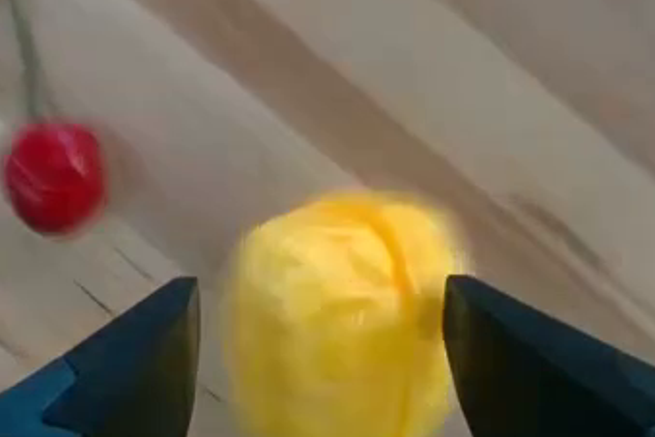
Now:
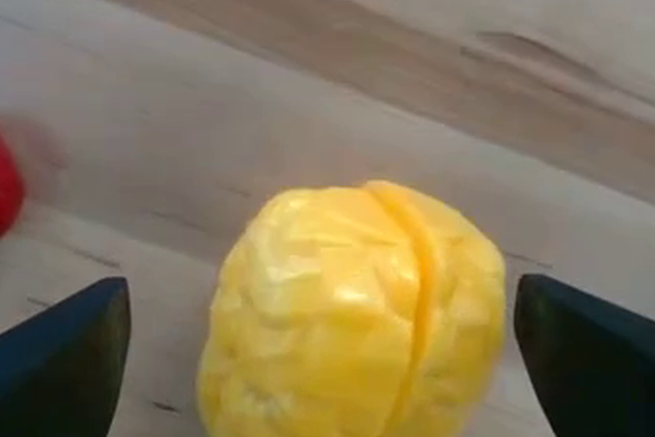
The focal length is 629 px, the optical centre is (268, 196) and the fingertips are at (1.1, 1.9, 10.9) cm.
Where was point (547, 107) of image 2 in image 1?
[551, 278]
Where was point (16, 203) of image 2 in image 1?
[93, 206]
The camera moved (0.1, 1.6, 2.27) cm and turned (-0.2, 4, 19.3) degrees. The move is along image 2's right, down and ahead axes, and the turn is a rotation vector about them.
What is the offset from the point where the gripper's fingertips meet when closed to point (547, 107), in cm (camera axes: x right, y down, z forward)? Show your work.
In image 1: (551, 278)
Lens distortion: small
With the camera's turn undone = (551, 278) rotated by (0.2, -4, -19.3) degrees = (511, 185)
Disparity in y = 185 - 107 = 78 px
Pixels from centre = 185 - 196 = -11 px
Depth = (focal length * move down - pixels from centre * move ahead) / disparity = (629 * 1.6 - (-11) * 2.27) / 78 = (1006.4 - (-24.97)) / 78 = 1031.37 / 78 = 13.2 cm
Right of the camera = (x - centre x) * depth / focal length = (547 - 268) * 13.2 / 629 = 5.9 cm
Down from the camera = (y - centre y) * depth / focal length = (107 - 196) * 13.2 / 629 = -1.9 cm
Offset = (right, down, depth) - fingertips = (5.9, -1.9, 13.2) - (1.1, 1.9, 10.9) = (4.8, -3.8, 2.3) cm
If I closed now, would that point be between the fingertips? no
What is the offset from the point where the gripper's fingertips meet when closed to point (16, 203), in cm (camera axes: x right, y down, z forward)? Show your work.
In image 1: (93, 206)
Lens distortion: small
With the camera's turn undone = (93, 206) rotated by (0.2, -4, -19.3) degrees = (59, 270)
Disparity in y = 270 - 203 = 67 px
Pixels from centre = 270 - 196 = 74 px
Depth = (focal length * move down - pixels from centre * move ahead) / disparity = (629 * 1.6 - 74 * 2.27) / 67 = (1006.4 - 167.98) / 67 = 838.42 / 67 = 12.5 cm
Right of the camera = (x - centre x) * depth / focal length = (16 - 268) * 12.5 / 629 = -5.0 cm
Down from the camera = (y - centre y) * depth / focal length = (203 - 196) * 12.5 / 629 = 0.1 cm
Offset = (right, down, depth) - fingertips = (-5.0, 0.1, 12.5) - (1.1, 1.9, 10.9) = (-6.1, -1.8, 1.6) cm
If I closed now, would that point be between the fingertips? no
